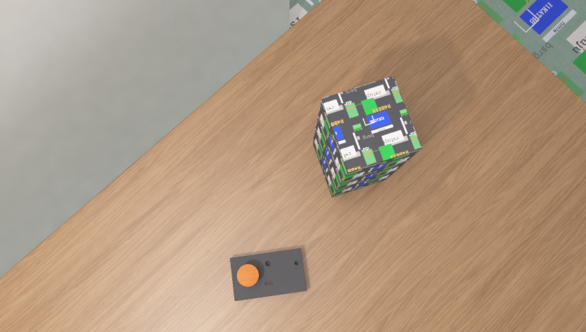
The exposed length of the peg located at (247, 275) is 1.9 centimetres.
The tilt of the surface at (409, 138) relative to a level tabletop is 0°.
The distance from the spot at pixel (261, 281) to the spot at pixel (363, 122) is 26.8 centimetres.
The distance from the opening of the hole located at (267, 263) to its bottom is 0.7 centimetres.
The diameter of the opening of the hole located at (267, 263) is 0.7 centimetres.
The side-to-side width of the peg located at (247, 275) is 2.8 centimetres.
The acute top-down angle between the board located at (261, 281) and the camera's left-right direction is 8°.
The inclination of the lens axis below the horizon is 78°.
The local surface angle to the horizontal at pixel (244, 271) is 0°.
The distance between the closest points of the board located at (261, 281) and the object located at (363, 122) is 8.4 centimetres.
